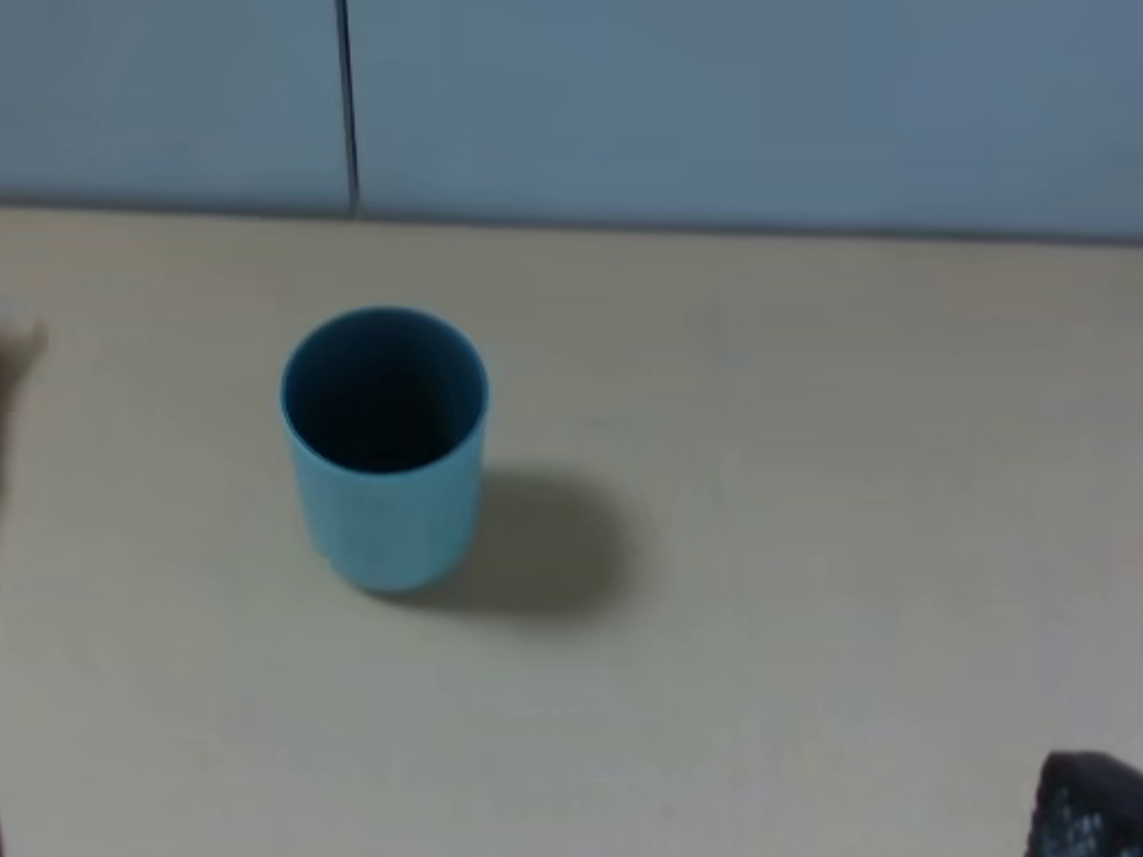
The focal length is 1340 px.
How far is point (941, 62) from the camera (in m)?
0.54
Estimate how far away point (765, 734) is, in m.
0.51
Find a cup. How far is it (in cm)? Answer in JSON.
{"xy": [386, 391], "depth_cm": 50.8}
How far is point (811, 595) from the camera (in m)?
0.54
